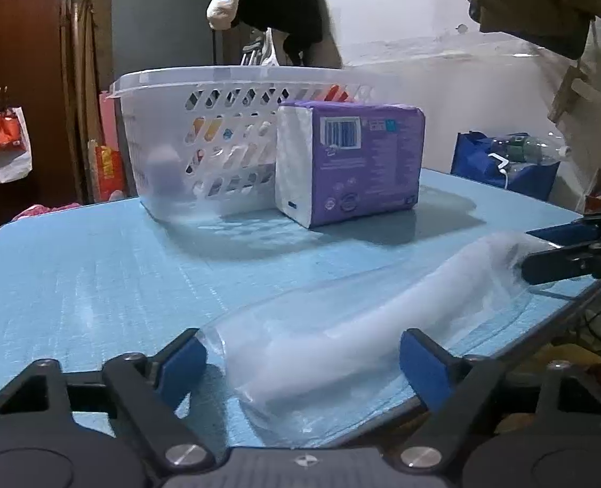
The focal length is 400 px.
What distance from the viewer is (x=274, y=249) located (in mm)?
280

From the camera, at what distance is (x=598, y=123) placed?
0.635 m

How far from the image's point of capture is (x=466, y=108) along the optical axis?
95.7cm

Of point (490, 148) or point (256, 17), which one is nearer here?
point (490, 148)

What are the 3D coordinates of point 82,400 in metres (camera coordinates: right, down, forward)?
(-0.053, 0.038, 0.080)

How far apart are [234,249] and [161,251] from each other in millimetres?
55

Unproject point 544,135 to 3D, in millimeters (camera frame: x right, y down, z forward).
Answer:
(565, -253, 772)

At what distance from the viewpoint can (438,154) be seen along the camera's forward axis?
1.089m

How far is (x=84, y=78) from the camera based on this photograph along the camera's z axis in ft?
7.224

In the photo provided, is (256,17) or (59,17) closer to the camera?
(256,17)

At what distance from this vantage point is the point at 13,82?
1724 mm

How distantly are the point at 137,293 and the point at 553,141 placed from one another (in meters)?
0.874

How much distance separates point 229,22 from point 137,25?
1.481m

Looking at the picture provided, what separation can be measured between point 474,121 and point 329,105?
2.688 ft

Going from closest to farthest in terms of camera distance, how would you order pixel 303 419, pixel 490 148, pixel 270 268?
1. pixel 303 419
2. pixel 270 268
3. pixel 490 148

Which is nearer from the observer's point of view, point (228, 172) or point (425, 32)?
point (228, 172)

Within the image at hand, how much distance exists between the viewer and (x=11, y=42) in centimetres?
162.9

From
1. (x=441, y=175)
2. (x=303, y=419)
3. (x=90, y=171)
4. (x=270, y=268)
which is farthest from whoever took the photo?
(x=90, y=171)

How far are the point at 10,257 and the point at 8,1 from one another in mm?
2410

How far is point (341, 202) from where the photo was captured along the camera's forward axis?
32.2cm

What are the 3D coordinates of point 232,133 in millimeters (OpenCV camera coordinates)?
(-57, -92, 322)

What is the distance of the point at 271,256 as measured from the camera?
0.882ft

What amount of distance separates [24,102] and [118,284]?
2.337m
